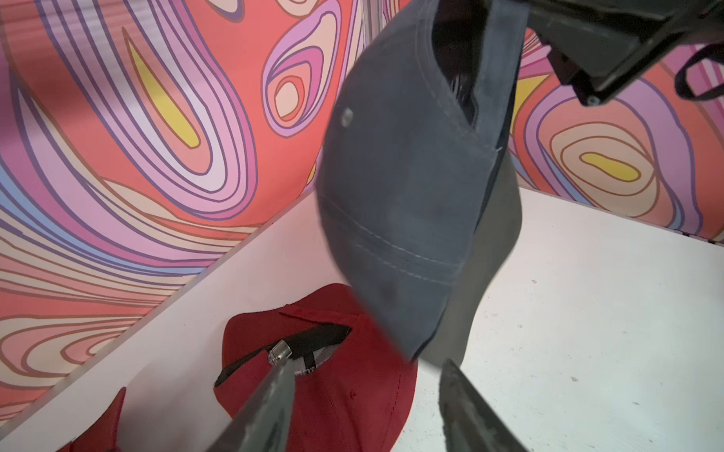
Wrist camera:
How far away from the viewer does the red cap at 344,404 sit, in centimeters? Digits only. 26.7
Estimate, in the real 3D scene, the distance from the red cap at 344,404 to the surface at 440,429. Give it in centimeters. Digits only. 10.9
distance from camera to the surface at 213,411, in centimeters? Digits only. 31.7
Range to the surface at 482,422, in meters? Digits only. 0.065
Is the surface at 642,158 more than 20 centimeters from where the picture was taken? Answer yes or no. yes
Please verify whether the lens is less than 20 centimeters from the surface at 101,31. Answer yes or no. no
